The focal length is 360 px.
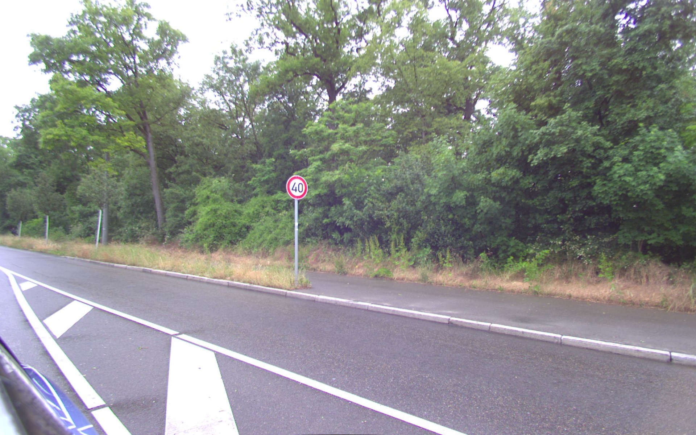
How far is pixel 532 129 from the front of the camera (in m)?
10.5

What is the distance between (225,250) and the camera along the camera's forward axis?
2002 centimetres

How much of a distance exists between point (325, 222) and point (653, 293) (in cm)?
1074

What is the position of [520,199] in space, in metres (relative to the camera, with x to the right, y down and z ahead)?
(5.40, -0.50, 11.01)

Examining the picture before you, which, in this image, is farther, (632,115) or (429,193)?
(429,193)

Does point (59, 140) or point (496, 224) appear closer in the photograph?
point (496, 224)

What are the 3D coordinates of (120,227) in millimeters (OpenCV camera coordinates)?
(-21067, 989, 34371)

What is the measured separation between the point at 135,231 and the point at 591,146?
30.9 m

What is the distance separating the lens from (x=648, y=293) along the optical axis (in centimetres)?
800

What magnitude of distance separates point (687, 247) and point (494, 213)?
513 centimetres

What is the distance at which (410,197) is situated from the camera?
13.0m

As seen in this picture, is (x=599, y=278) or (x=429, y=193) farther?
(x=429, y=193)

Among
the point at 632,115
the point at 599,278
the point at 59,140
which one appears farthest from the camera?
the point at 59,140

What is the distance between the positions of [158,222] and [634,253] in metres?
31.9

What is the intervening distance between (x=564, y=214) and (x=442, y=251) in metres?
3.83

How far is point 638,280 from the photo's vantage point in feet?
30.5

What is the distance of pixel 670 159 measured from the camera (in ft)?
27.0

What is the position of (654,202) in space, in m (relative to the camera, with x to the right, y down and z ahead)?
(7.42, -0.32, 8.59)

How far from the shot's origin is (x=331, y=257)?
15347mm

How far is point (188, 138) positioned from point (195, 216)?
6767 mm

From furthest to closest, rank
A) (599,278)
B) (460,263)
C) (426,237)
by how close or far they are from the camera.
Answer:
(426,237) > (460,263) > (599,278)

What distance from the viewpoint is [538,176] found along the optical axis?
37.5 feet

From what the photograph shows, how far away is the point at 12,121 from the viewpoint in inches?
1656
